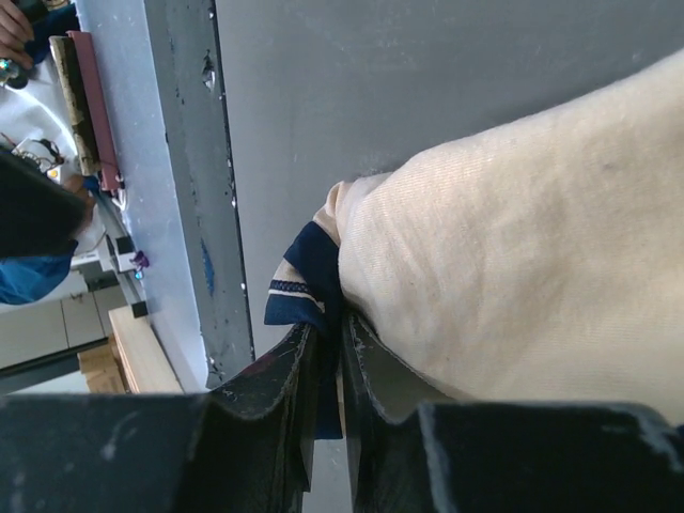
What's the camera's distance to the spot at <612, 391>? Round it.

Somewhere near 0.08m.

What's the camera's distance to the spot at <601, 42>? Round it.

Somewhere near 0.07m.

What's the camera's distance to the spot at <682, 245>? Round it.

Somewhere near 0.06m.

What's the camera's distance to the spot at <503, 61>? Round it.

Somewhere near 0.08m.

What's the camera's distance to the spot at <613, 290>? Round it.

Somewhere near 0.07m.

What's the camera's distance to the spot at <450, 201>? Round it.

Somewhere near 0.09m.

